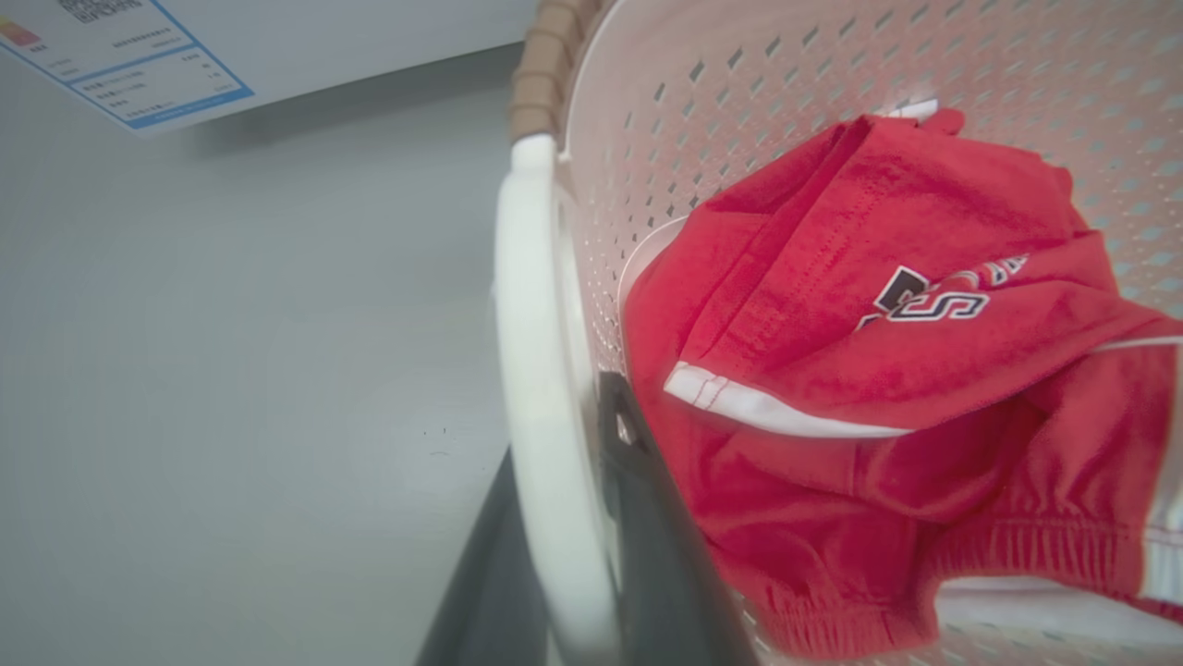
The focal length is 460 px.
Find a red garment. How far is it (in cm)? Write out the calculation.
Position in the image: (906, 376)
Opposite edges: (880, 118), (937, 630)
Size in pixels = sqrt((937 - 880)^2 + (630 - 118)^2) = 515 px
Real size ≈ 18.2 cm
Distance from the camera = focal length * real size / size in pixels = 460 * 18.2 / 515 = 16.3 cm
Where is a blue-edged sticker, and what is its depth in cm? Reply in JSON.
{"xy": [113, 47], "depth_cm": 19.1}
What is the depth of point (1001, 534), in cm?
13.1
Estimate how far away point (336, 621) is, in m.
0.222
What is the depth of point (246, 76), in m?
0.223
